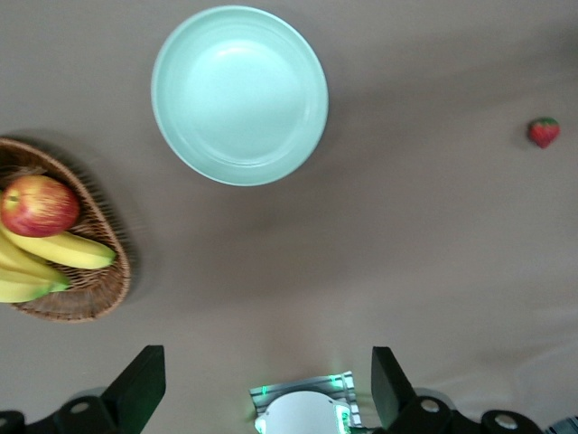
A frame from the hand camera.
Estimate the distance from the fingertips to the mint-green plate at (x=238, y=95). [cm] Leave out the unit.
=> 33.4
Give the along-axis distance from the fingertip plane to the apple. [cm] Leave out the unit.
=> 23.6
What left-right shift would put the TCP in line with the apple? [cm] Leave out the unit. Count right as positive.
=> -27.9
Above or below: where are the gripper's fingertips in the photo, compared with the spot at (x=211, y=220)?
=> below
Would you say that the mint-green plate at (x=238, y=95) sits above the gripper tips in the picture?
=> yes
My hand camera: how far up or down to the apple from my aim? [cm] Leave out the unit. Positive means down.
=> -5.9
